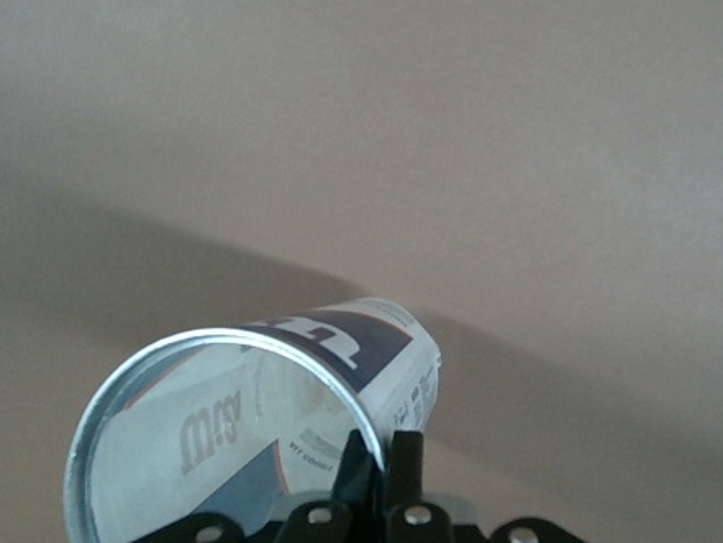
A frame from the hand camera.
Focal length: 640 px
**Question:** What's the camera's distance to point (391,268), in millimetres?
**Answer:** 384 millimetres.

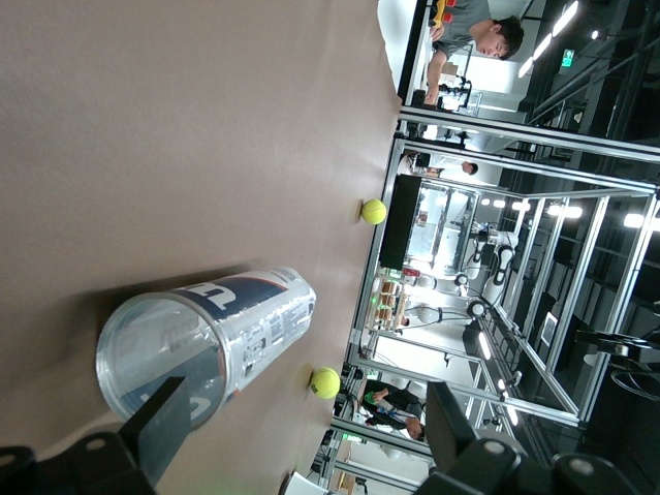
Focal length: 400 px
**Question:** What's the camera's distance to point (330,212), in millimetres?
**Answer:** 692 millimetres.

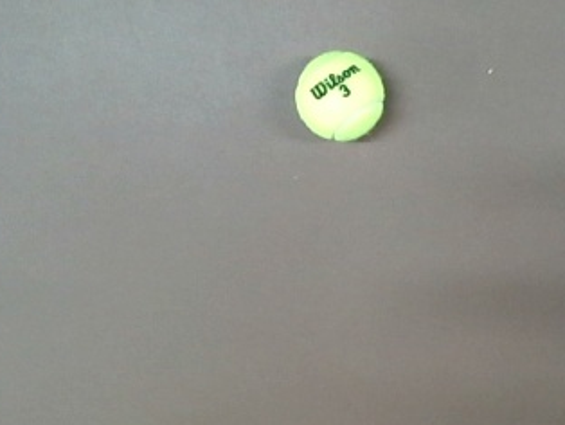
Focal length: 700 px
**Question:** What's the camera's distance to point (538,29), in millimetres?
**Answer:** 550 millimetres.

